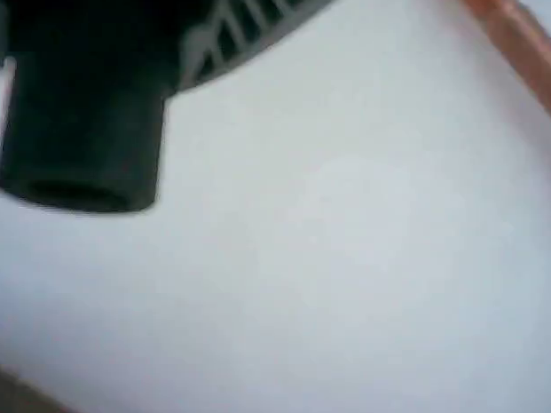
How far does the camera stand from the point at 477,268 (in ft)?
0.683

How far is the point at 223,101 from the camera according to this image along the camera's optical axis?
0.193m

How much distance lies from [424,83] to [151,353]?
19.4 cm

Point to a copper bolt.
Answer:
(515,37)

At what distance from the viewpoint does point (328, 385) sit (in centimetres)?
21.7

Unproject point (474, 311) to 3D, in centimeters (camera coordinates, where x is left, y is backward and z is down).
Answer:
(-10.3, -21.2, 5.4)

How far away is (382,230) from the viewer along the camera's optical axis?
204mm

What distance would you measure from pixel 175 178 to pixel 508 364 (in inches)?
7.85

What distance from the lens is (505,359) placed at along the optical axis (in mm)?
216

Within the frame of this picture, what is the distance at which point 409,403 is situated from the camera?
0.720 feet

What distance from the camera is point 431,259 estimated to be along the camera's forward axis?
20.7cm

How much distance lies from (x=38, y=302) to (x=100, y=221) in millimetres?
55

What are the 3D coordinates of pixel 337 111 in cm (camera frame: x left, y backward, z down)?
(-3.0, -19.5, -4.6)

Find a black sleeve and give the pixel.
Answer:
[80, 128]

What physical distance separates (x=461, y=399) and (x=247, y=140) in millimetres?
178

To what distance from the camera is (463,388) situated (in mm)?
219
